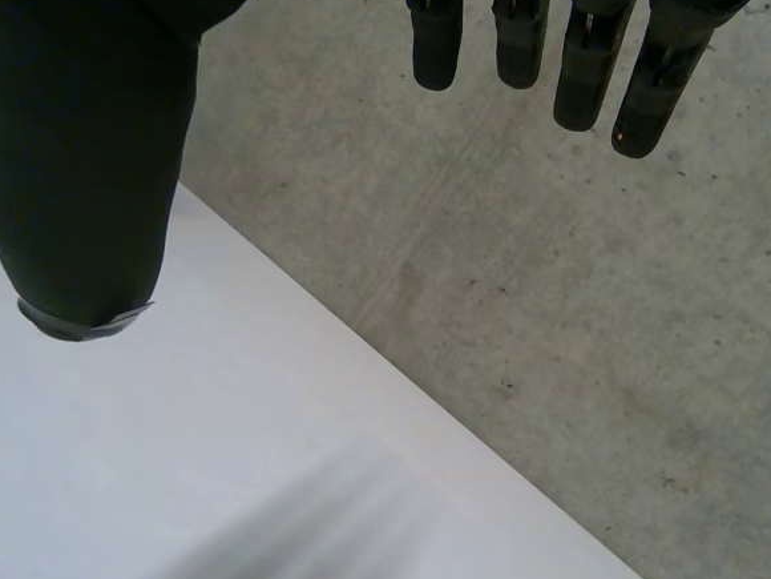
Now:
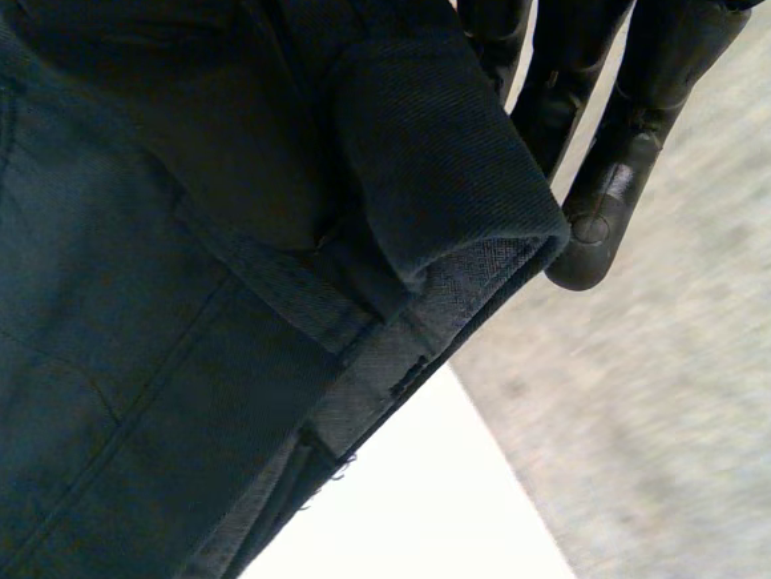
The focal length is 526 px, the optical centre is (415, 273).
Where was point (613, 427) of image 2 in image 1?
[620, 391]
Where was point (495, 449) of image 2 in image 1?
[505, 462]
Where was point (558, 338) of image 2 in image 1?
[534, 320]
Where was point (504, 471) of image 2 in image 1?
[524, 483]
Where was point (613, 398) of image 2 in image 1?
[610, 361]
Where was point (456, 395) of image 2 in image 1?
[446, 419]
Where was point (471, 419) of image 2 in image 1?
[470, 439]
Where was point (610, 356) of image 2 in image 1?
[592, 318]
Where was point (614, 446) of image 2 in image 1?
[628, 410]
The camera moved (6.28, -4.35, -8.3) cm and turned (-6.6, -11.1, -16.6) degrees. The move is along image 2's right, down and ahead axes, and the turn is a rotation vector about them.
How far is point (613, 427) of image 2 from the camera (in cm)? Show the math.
Same point in image 1: (620, 391)
Lens distortion: small
With the camera's turn undone = (620, 391) rotated by (6.6, 11.1, 16.6) degrees = (701, 409)
Parallax in x = 701 - 613 = 88 px
Pixels from centre = 701 - 415 = 286 px
Depth = (focal length * move right - pixels from centre * move ahead) / parallax = (526 * 6.28 - 286 * (-8.3)) / 88 = (3303.28 - (-2373.8)) / 88 = 5677.08 / 88 = 64.5 cm
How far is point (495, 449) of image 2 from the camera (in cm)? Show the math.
Same point in image 1: (505, 462)
Lens distortion: small
With the camera's turn undone = (505, 462) rotated by (6.6, 11.1, 16.6) degrees = (557, 435)
Parallax in x = 557 - 495 = 62 px
Pixels from centre = 557 - 415 = 142 px
Depth = (focal length * move right - pixels from centre * move ahead) / parallax = (526 * 6.28 - 142 * (-8.3)) / 62 = (3303.28 - (-1178.6)) / 62 = 4481.88 / 62 = 72.3 cm
